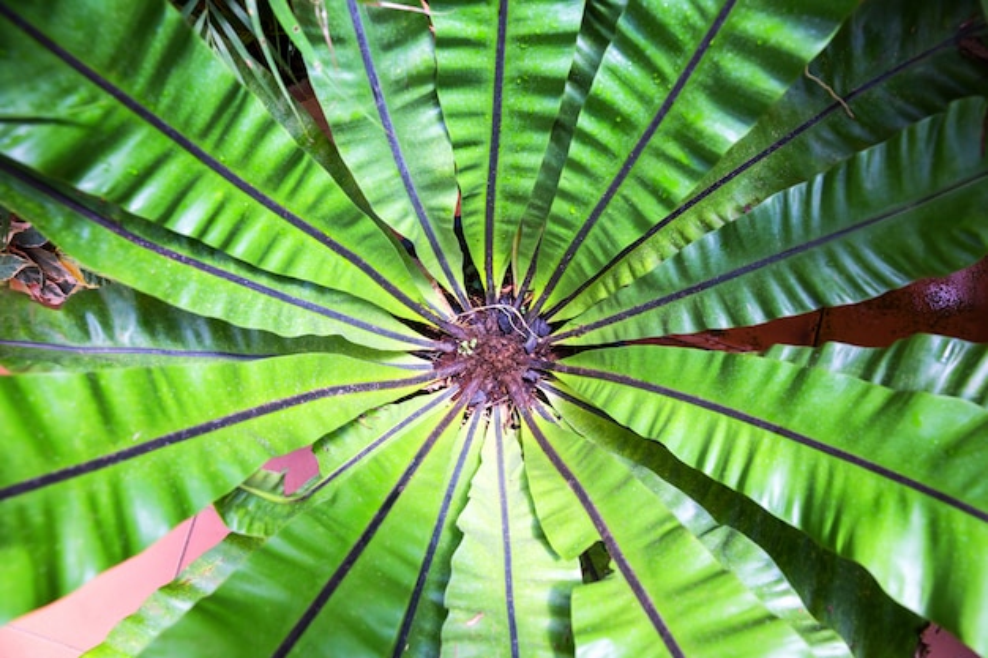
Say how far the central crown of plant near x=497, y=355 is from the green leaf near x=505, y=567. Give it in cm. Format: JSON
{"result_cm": 26.8}

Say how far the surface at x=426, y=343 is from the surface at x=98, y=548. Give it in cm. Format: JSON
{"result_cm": 42.6}

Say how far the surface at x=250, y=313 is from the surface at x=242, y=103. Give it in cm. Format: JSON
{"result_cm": 19.9}

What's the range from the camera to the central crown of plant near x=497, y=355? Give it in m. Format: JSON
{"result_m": 0.897}

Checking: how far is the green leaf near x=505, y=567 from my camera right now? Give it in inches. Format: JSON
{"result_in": 27.9}

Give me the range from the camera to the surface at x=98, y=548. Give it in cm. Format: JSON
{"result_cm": 56.0}

